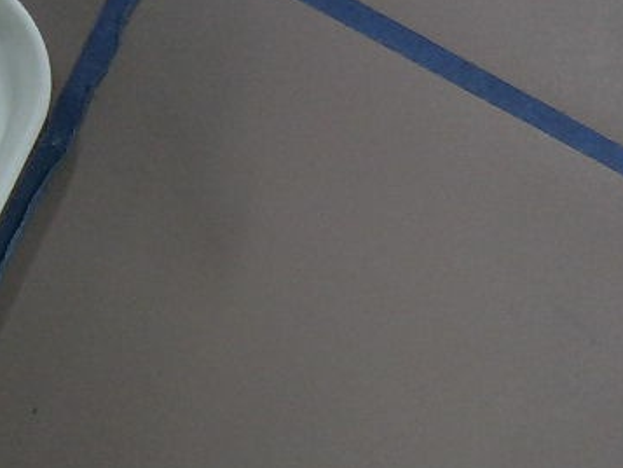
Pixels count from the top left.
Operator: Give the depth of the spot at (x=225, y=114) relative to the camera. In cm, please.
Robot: Roughly 27.4 cm
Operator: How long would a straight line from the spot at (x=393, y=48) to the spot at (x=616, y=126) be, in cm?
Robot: Roughly 9.2 cm
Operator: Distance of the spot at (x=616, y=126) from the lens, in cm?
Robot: Roughly 30.8 cm
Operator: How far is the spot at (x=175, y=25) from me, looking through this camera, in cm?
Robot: Roughly 27.2 cm
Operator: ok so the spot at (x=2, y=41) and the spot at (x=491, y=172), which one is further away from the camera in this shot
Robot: The spot at (x=491, y=172)
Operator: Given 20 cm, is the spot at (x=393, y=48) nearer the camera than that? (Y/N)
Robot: N
